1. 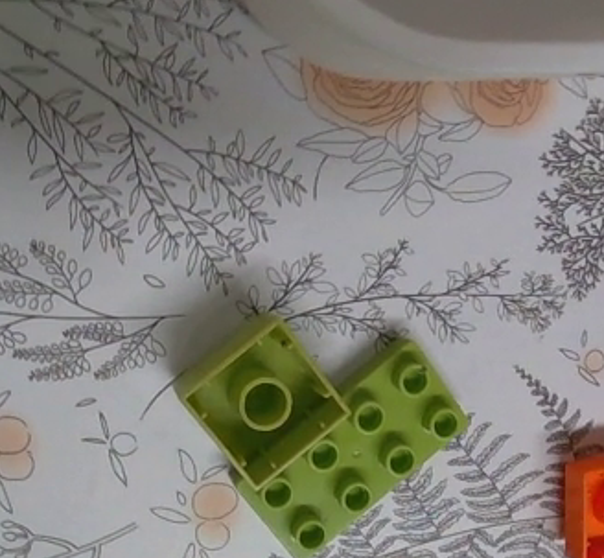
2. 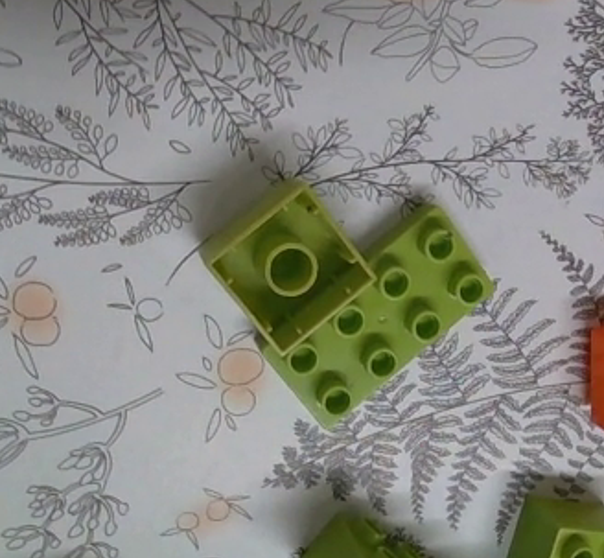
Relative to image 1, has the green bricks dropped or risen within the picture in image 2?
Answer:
Risen.
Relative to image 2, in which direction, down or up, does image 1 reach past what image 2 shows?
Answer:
Up.
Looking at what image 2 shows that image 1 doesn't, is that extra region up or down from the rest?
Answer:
Down.
